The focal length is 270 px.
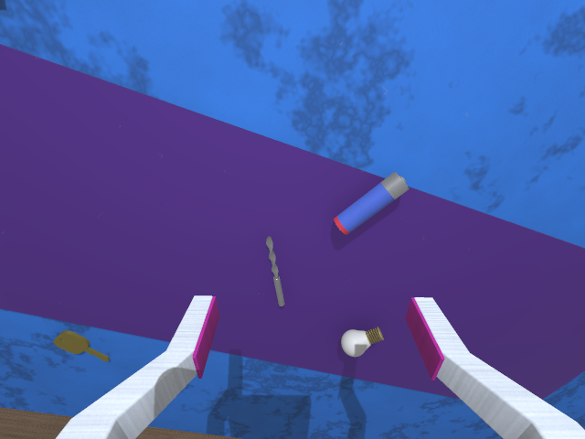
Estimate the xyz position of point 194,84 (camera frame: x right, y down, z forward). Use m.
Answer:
(-0.055, -0.075, 0.153)

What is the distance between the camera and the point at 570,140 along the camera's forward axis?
17.1 cm

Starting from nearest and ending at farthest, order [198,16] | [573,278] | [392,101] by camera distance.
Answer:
[198,16] < [392,101] < [573,278]

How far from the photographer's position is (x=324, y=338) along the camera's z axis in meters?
0.261

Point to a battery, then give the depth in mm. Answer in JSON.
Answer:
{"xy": [371, 203], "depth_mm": 174}

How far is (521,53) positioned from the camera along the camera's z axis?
0.147m

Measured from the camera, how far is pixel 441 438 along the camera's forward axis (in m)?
0.373

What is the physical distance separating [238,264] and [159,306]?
8.5cm

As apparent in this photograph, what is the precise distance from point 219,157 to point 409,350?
25.5 centimetres

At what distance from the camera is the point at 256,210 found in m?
0.191

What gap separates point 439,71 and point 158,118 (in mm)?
161

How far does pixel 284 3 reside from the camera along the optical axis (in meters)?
0.135

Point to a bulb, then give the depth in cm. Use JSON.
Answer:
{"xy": [359, 340], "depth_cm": 23.8}

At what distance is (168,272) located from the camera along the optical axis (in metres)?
0.217

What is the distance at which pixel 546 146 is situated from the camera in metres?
0.173

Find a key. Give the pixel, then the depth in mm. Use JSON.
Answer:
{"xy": [77, 344], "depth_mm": 258}

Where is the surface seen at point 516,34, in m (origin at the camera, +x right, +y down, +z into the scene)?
(0.117, -0.097, 0.143)

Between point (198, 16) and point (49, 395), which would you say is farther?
point (49, 395)

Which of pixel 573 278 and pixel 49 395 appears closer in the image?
pixel 573 278
